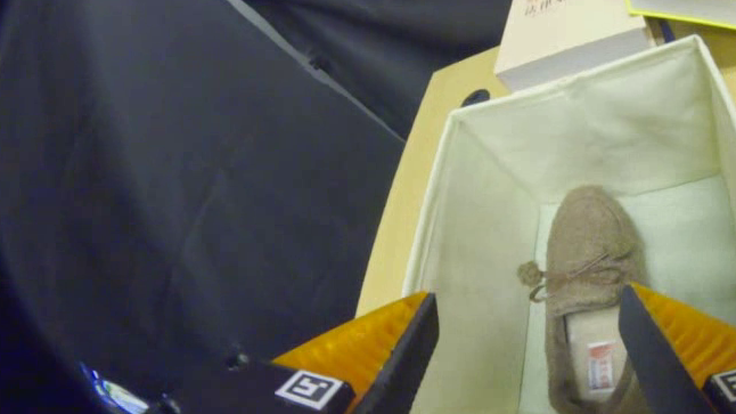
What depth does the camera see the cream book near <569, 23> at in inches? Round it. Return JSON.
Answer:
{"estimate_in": 11}
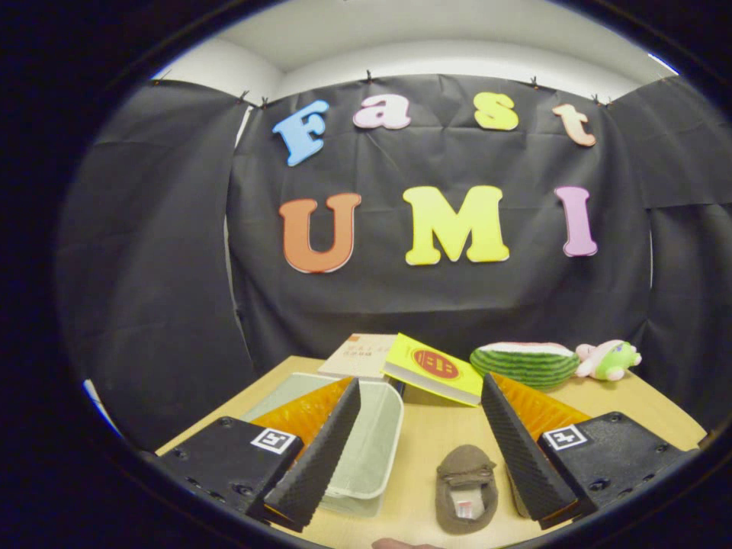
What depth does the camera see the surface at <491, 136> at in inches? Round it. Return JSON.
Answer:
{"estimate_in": 28}
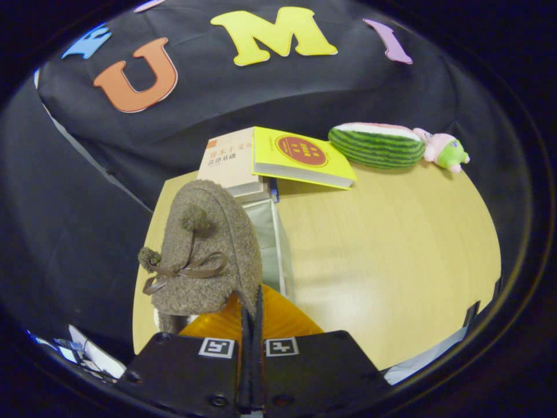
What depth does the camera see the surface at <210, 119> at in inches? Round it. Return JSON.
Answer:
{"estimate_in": 22}
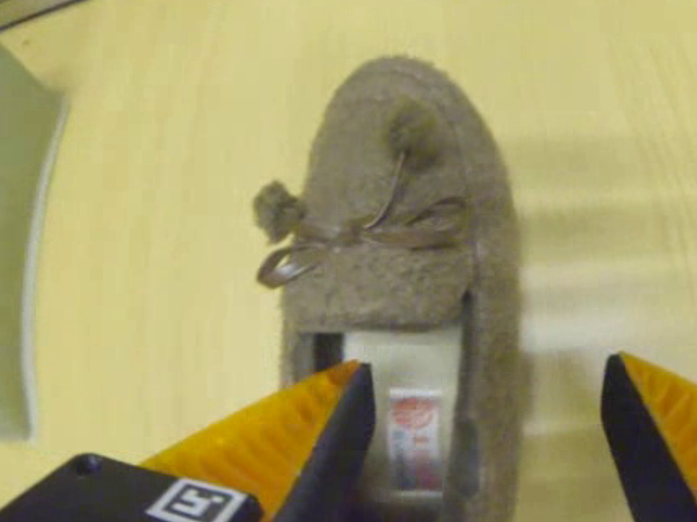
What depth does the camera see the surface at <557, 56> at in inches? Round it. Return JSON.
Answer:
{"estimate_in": 10}
